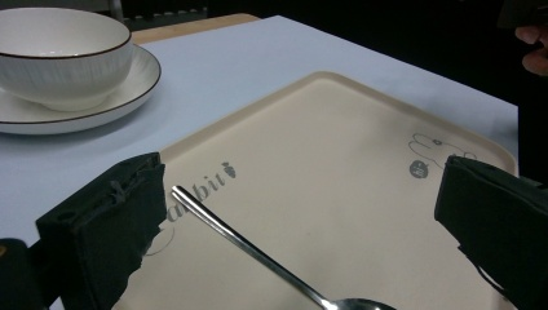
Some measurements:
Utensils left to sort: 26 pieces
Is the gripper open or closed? It is open
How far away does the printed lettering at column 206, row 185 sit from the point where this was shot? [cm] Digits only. 22.4
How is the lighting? Dim, with a dark background
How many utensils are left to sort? There are 26 pieces left to sort.
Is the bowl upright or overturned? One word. Upright
